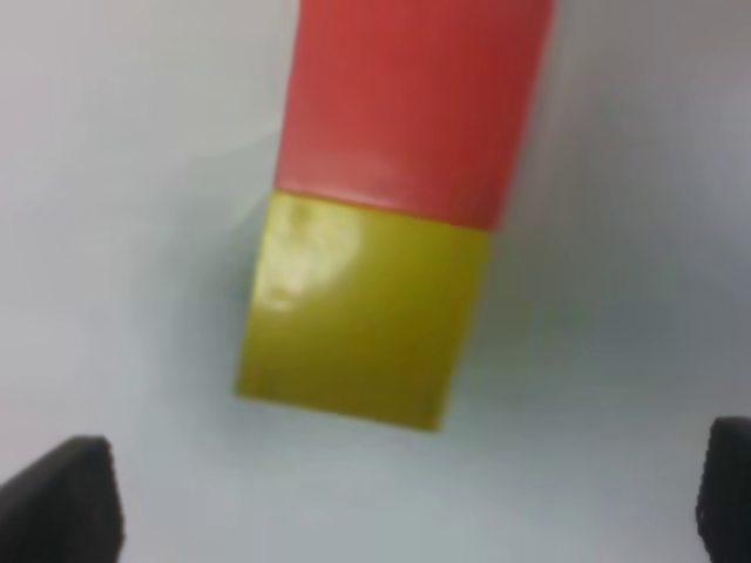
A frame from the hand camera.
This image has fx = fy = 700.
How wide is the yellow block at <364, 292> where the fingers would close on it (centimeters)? 3.9 centimeters
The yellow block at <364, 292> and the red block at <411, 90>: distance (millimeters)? 36 millimeters
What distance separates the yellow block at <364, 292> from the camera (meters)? 0.128 meters
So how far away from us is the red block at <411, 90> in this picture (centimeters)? 12.3 centimeters
